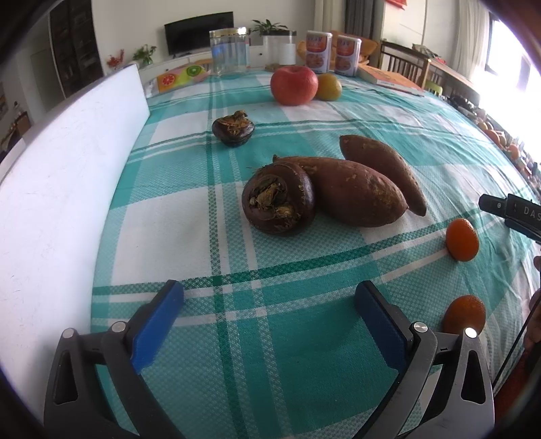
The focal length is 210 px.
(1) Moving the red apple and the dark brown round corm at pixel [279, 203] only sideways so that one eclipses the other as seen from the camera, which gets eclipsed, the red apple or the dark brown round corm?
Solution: The red apple
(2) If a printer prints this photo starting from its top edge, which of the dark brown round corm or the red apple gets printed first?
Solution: The red apple
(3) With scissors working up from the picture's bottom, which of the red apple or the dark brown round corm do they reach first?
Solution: The dark brown round corm
